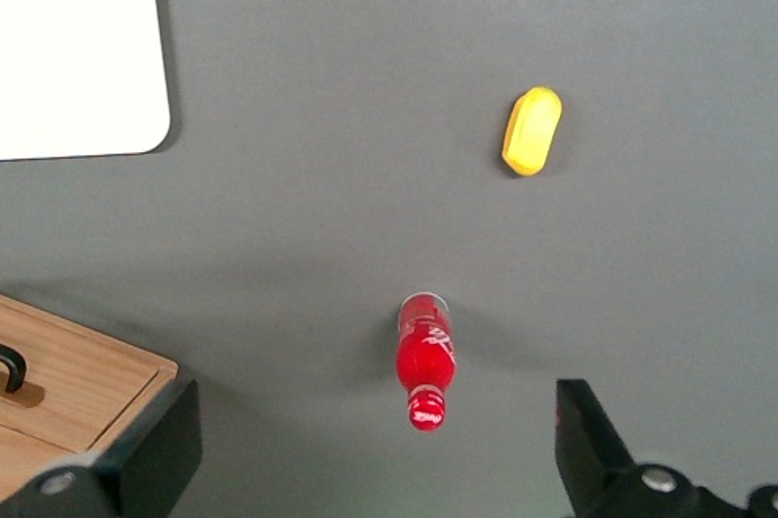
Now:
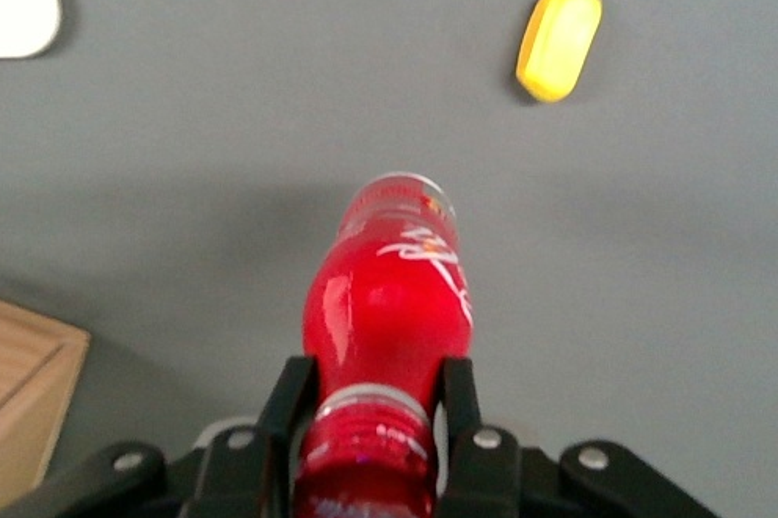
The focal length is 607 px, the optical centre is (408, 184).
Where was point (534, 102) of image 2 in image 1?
[516, 176]
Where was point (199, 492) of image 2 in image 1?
on the gripper
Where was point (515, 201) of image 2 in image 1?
[507, 253]
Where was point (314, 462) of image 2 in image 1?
moved
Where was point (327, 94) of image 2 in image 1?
[360, 175]
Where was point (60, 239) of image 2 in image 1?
[159, 289]
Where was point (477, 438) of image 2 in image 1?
on the gripper
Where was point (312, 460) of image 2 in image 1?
moved
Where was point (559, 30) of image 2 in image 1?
[530, 124]
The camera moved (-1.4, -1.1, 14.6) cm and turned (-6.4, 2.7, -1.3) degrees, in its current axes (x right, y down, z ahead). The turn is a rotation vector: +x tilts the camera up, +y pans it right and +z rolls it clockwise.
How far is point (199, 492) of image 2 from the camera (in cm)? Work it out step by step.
Match in image 1: it moves with the camera, so can't triangulate
Estimated depth ≈ 9.1 cm
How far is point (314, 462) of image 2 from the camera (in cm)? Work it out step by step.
Match in image 1: it moved, so can't triangulate
Estimated depth ≈ 11.3 cm
